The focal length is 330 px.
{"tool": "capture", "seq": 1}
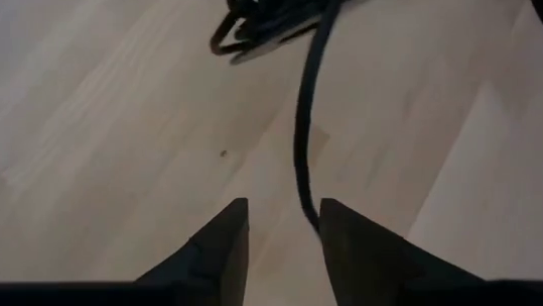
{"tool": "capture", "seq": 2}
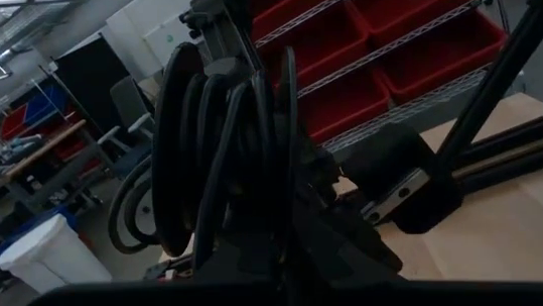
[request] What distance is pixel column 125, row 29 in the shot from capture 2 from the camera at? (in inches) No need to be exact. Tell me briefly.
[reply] About 178 inches from the camera.
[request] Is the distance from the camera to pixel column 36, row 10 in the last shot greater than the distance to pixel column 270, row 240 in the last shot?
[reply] Yes.
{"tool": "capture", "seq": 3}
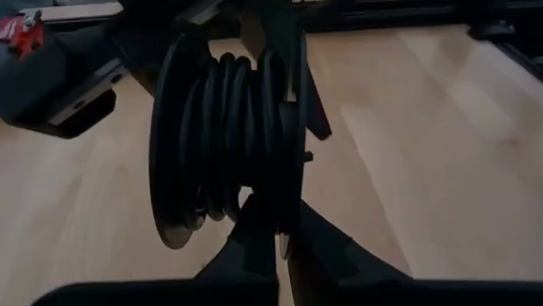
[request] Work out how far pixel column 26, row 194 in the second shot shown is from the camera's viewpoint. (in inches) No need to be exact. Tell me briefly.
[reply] 109 inches, roughly.
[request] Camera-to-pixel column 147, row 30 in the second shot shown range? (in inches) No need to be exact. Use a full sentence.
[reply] Pixel column 147, row 30 in the second shot shown sits about 178 inches away.
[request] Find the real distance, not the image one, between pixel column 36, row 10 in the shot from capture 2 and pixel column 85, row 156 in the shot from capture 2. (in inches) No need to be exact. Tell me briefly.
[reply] Roughly 104 inches in a straight line.
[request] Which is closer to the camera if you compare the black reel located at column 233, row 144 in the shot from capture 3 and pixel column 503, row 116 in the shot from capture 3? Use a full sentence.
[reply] Pretty sure it's the black reel located at column 233, row 144 in the shot from capture 3.
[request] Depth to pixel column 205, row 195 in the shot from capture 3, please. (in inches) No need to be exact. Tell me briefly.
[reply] Approximately 4 inches.
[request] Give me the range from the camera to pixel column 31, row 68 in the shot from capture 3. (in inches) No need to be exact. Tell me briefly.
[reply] 5 inches.
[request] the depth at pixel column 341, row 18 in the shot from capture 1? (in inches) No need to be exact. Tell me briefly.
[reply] 11 inches.
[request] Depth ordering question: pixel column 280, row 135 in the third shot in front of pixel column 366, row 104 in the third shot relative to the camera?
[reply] Yes.
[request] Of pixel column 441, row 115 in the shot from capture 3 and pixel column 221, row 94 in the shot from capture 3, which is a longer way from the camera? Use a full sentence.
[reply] The farther one is pixel column 441, row 115 in the shot from capture 3.
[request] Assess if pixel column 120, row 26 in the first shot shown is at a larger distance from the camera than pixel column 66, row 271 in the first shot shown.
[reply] Yes.
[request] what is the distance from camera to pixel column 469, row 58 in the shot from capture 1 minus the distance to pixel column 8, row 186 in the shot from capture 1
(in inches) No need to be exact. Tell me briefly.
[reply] About 3 inches further away.
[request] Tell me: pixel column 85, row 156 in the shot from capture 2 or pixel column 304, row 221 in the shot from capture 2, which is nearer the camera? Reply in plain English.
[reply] Pixel column 304, row 221 in the shot from capture 2, it seems.
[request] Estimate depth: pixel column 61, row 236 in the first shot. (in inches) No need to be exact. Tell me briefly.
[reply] Looks like 8 inches.
